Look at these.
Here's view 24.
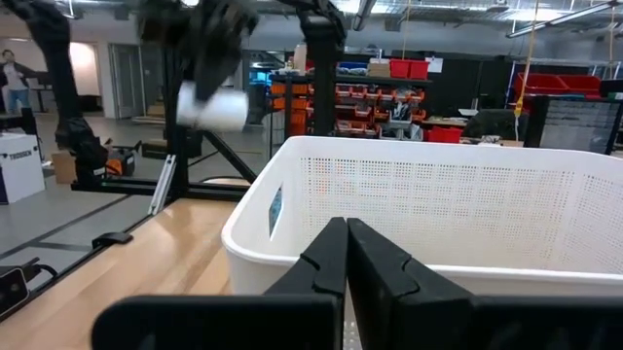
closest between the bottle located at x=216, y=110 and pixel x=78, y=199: the bottle located at x=216, y=110
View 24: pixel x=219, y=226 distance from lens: 63.0 cm
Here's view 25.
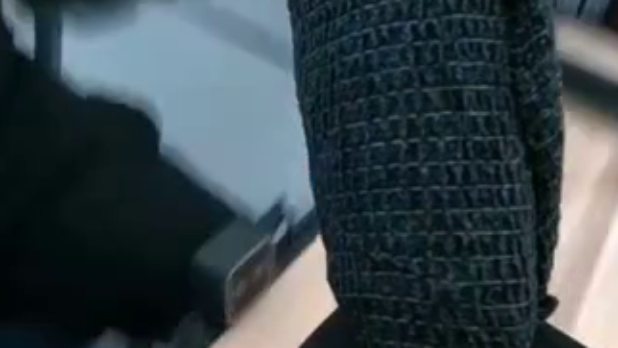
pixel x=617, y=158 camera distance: 58.0 cm
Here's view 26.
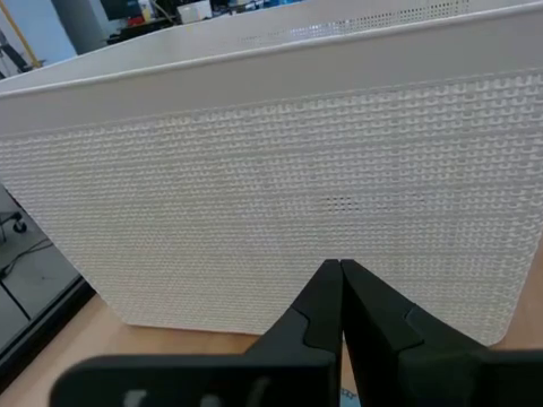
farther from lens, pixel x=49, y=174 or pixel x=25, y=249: pixel x=25, y=249
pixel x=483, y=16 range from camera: 11.7 cm
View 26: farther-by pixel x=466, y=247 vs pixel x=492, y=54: 5.6 cm
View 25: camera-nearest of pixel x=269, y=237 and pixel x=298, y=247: pixel x=269, y=237
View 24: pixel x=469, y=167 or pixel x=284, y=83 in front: pixel x=469, y=167
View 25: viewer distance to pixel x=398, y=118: 8.6 cm
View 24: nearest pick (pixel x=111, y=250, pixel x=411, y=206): pixel x=411, y=206
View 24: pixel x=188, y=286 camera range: 44.2 cm
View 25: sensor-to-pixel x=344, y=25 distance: 9.0 cm
